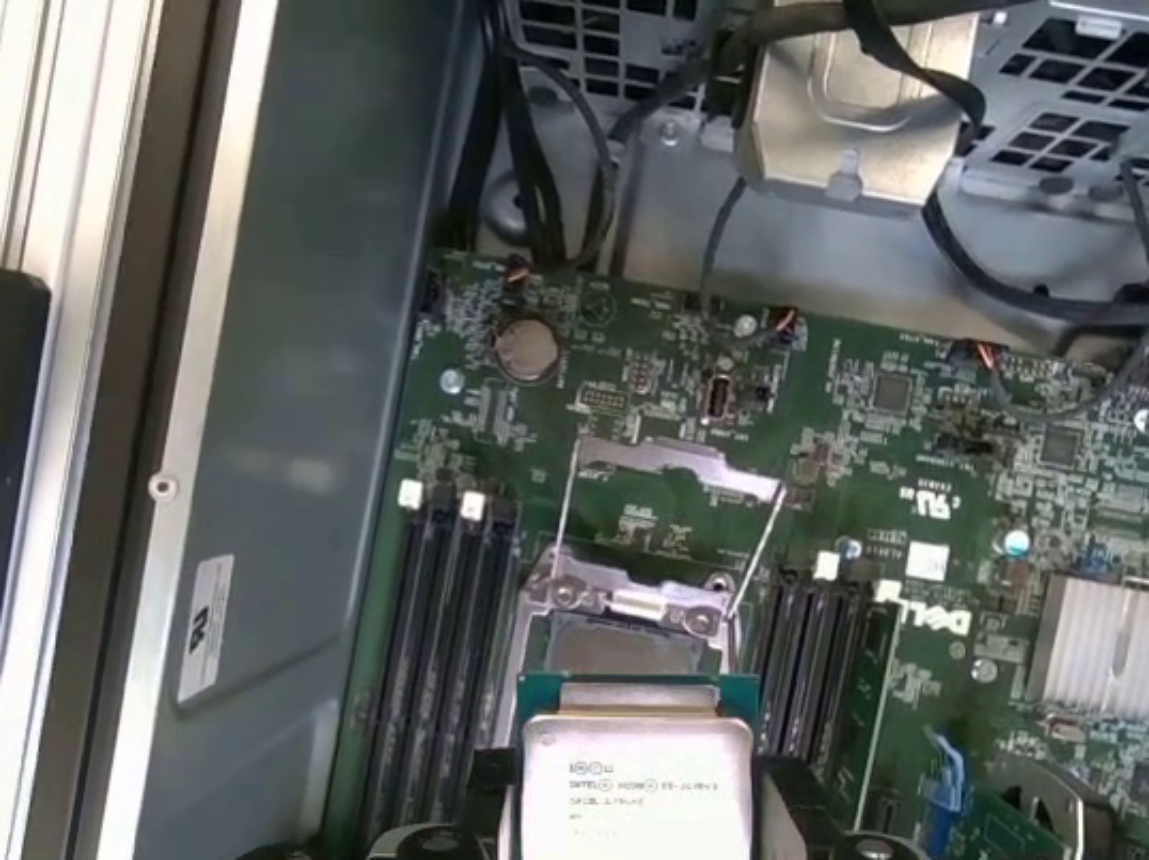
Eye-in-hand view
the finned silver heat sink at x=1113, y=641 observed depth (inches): 10.7
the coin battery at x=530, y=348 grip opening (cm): 2.1
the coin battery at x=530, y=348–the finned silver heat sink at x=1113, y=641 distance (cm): 21.2
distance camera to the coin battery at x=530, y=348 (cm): 28.0
